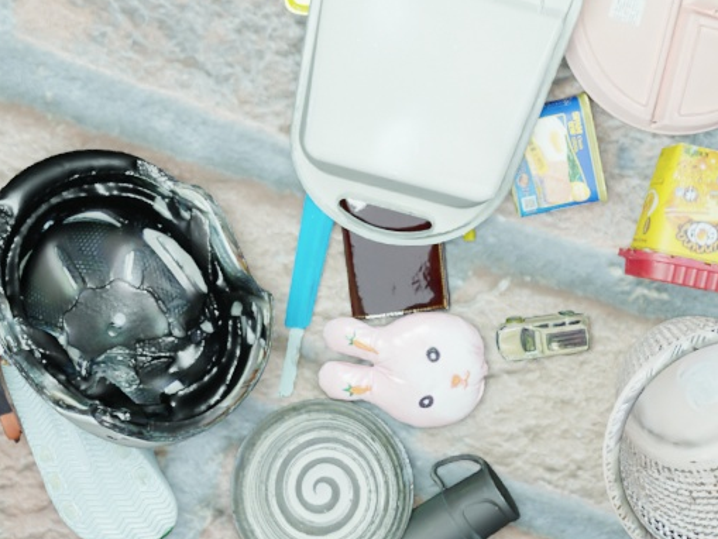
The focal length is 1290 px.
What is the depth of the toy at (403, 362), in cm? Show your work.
Opposite edges: (318, 372), (488, 371)
Physical size ~ 16.1 cm
Apparent size = sqrt((488 - 318)**2 + (372 - 371)**2) = 170 px
Depth = focal length * physical size / apparent size = 1290 * 16.1 / 170 = 122.2 cm
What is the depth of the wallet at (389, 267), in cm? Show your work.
Opposite edges: (378, 207), (378, 323)
Physical size ~ 10.9 cm
Apparent size = 323 - 207 = 116 px
Depth = focal length * physical size / apparent size = 1290 * 10.9 / 116 = 121.2 cm
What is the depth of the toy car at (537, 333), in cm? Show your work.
Opposite edges: (495, 341), (590, 330)
Physical size ~ 9.1 cm
Apparent size = sqrt((590 - 495)**2 + (341 - 330)**2) = 96 px
Depth = focal length * physical size / apparent size = 1290 * 9.1 / 96 = 122.3 cm
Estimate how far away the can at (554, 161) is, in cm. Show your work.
Opposite edges: (548, 102), (568, 207)
Physical size ~ 9.8 cm
Apparent size = sqrt((568 - 548)**2 + (207 - 102)**2) = 107 px
Depth = focal length * physical size / apparent size = 1290 * 9.8 / 107 = 118.1 cm
